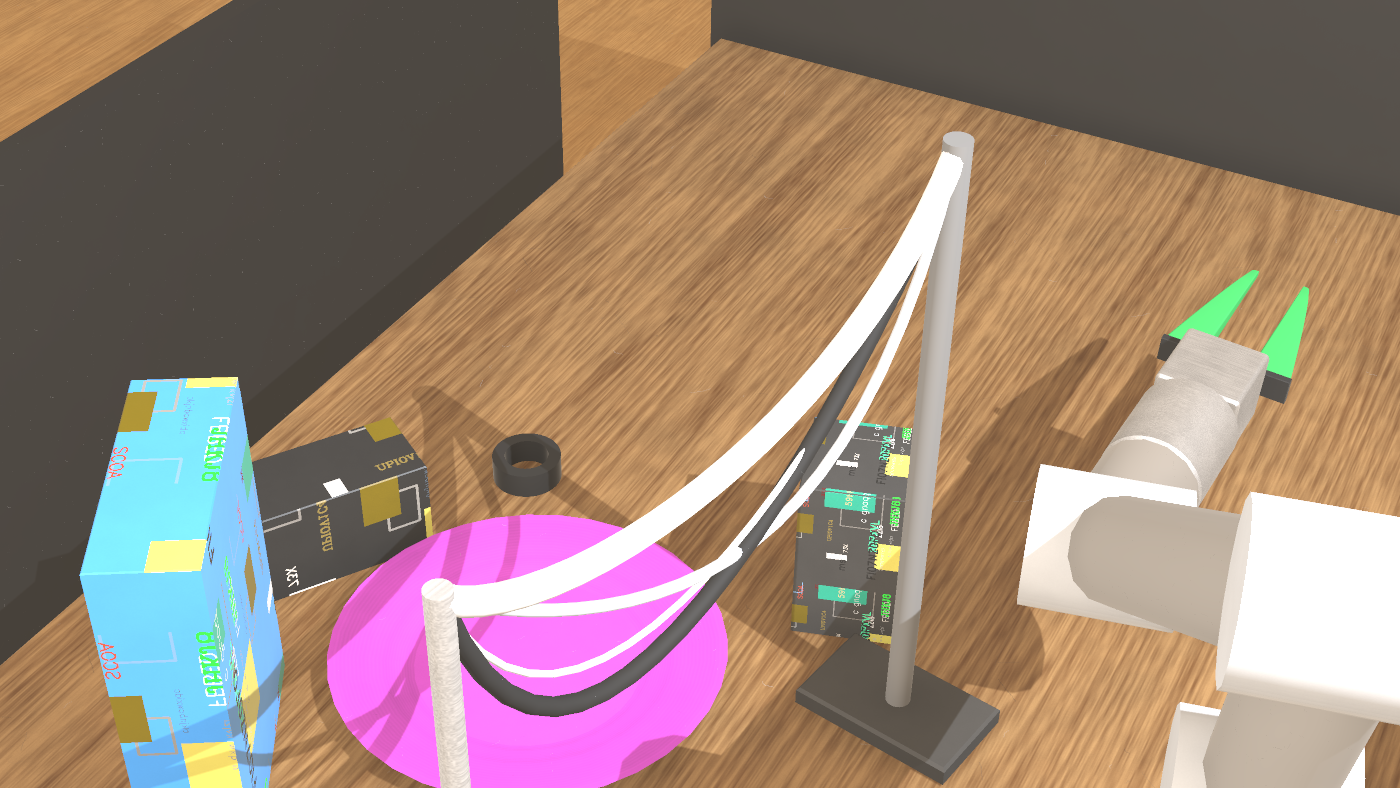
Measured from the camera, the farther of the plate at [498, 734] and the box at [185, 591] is the plate.
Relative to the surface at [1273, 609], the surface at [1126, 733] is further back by 0.47 metres.
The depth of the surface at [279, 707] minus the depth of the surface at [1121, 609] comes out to 0.19 metres.
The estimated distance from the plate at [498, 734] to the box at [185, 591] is 0.28 metres.
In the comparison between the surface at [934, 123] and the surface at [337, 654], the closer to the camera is the surface at [337, 654].
